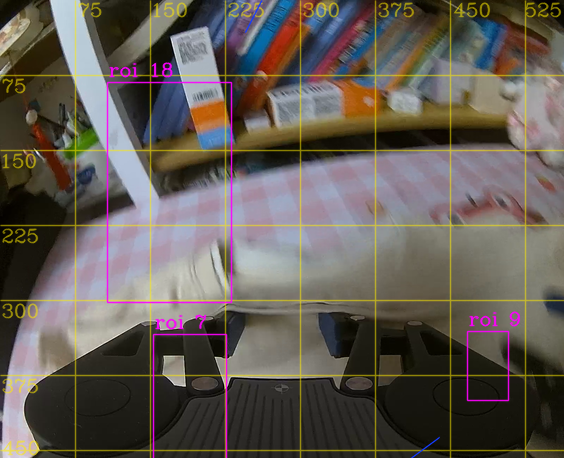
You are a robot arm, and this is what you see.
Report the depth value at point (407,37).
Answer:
I'd estimate 26.8 cm.
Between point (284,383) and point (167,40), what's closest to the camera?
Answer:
It's point (284,383).
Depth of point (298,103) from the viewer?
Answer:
Approximately 28.4 cm.
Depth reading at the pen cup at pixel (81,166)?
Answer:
It's roughly 30.2 cm from the lens.
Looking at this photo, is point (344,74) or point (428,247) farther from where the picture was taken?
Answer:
Point (344,74) is deeper.
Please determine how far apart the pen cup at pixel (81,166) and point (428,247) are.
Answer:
Estimated: 45.8 cm.
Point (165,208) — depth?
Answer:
I'd estimate 29.2 cm.
